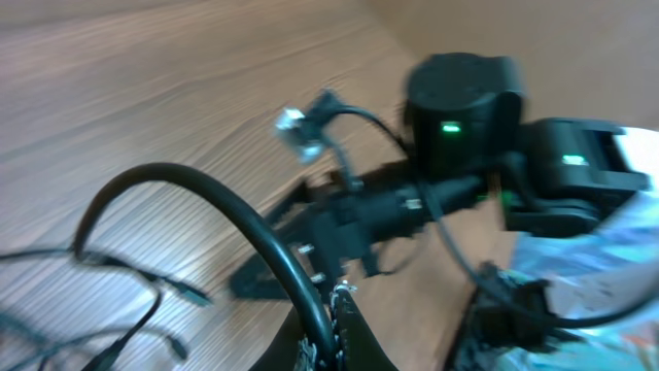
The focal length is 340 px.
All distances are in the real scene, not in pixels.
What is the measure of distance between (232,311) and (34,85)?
0.367m

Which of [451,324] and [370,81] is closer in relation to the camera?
[451,324]

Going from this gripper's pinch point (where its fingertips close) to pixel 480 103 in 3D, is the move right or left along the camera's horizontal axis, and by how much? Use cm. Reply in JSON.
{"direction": "right", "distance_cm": 8.9}

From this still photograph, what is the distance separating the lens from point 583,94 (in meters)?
0.771

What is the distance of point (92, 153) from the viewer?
0.401m

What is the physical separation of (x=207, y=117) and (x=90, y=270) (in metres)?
0.259

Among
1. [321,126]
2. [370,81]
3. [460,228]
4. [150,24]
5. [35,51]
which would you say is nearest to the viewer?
[321,126]

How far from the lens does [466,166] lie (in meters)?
0.237

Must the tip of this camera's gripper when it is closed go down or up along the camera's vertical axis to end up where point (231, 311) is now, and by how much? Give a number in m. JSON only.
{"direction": "down", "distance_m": 0.116}

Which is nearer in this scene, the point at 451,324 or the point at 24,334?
the point at 24,334

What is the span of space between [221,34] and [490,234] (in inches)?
26.90

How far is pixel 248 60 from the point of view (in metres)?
0.613

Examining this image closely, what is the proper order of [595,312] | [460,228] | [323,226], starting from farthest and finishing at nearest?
[460,228]
[595,312]
[323,226]

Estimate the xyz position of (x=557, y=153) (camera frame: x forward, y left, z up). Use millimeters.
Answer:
(234, -160, 23)

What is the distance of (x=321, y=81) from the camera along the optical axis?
690 mm

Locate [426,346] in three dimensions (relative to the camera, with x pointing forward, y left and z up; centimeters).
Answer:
(51.3, -14.8, -24.8)

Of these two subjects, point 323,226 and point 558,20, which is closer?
point 323,226

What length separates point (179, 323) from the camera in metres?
0.364

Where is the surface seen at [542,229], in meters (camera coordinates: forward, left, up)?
(0.241, -0.153, -0.031)

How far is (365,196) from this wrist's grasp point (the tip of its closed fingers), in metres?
0.165

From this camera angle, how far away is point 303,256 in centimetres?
23.1

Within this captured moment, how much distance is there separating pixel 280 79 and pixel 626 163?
53.4 centimetres

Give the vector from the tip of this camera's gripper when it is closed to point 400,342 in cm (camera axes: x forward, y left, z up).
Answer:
(39.8, -10.4, -19.8)

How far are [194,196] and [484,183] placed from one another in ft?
1.150

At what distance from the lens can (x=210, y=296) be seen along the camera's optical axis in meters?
0.393

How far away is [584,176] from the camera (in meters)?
0.220

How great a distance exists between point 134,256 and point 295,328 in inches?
14.70
